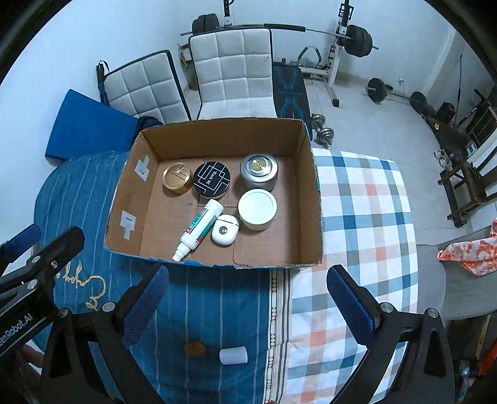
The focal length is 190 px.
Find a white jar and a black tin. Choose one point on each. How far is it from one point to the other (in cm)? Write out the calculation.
White jar: pixel (257, 209), depth ≈ 35.5 cm
Black tin: pixel (212, 179), depth ≈ 40.1 cm
Difference across the image ≈ 11.1 cm
Depth difference = 40.1 - 35.5 = 4.6 cm
Straight-line distance = √(difference across the image² + depth difference²) = √(11.1² + 4.6²) = 12.0 cm
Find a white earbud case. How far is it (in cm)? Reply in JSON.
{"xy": [225, 229], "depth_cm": 36.5}
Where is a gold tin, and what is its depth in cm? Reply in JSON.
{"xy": [177, 178], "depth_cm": 40.2}
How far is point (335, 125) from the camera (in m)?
1.367
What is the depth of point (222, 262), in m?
0.363
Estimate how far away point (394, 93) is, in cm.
147.7
